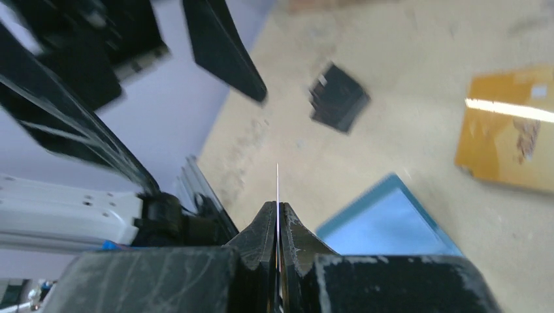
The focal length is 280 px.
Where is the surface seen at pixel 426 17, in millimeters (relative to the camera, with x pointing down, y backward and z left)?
(-166, -325, -168)

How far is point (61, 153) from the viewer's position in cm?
16.5

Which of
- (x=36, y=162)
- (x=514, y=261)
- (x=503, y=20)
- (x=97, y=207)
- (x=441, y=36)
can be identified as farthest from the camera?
(x=36, y=162)

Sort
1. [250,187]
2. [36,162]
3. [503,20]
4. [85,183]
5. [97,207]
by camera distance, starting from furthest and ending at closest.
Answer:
[85,183]
[36,162]
[250,187]
[97,207]
[503,20]

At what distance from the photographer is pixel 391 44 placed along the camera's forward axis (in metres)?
0.35

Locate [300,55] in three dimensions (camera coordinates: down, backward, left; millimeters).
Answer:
(-187, -506, -32)

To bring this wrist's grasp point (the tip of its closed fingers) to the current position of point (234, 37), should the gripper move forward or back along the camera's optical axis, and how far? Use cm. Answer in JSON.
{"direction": "forward", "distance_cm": 3.6}

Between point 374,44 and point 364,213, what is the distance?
0.780 ft

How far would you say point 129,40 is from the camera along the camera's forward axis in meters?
0.19

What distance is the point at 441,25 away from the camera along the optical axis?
0.31 meters

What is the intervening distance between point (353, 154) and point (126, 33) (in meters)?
0.26

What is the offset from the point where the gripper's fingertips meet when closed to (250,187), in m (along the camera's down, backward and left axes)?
(0.021, -0.349, 0.054)

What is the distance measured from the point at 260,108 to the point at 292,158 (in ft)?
0.54

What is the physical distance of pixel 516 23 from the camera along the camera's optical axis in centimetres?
25.0

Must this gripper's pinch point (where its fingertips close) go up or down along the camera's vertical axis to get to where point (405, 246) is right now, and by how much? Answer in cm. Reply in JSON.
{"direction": "down", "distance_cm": 4.8}

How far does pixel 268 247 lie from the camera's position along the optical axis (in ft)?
0.27

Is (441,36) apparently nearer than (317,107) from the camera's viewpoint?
Yes

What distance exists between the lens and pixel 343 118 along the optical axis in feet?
1.18

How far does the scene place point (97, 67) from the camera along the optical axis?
0.571 ft

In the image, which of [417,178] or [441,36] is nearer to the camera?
[417,178]

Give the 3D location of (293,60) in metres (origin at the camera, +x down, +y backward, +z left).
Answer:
(-0.183, -0.516, -0.021)

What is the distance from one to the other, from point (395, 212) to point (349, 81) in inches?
7.71

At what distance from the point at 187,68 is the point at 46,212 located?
0.42m

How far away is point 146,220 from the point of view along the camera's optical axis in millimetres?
414

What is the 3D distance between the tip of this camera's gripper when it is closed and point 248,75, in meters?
0.10

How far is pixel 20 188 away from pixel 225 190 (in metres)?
0.30

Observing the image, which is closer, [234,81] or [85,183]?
[234,81]
